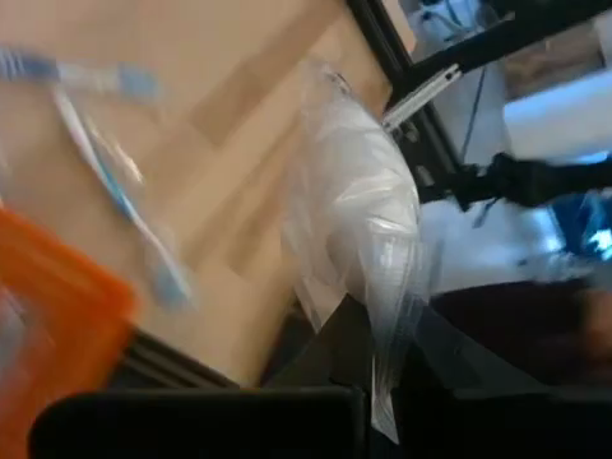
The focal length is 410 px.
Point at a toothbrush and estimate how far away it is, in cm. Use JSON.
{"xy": [172, 291], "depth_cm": 31.4}
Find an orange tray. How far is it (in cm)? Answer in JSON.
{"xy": [74, 298], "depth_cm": 23.3}
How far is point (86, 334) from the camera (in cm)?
22.3
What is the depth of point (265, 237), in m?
0.400
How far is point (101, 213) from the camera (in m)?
0.283
